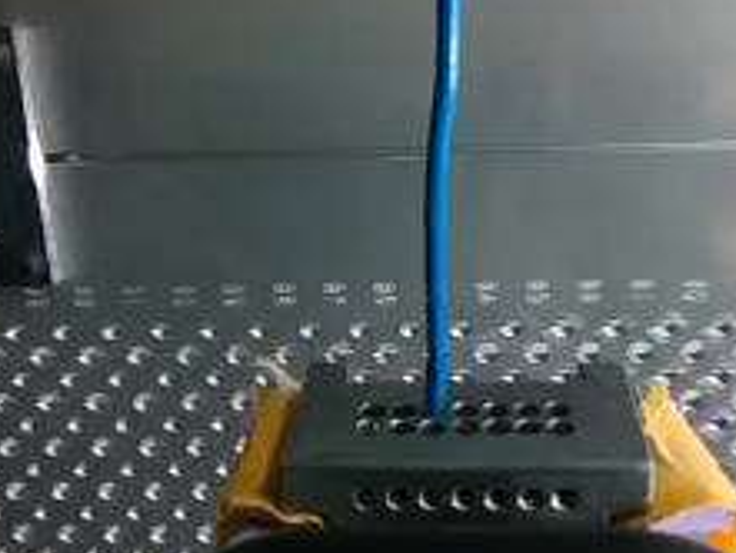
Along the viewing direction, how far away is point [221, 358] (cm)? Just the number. 40.9
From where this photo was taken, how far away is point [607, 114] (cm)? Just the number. 36.1
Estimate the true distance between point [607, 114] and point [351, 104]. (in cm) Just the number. 9.5
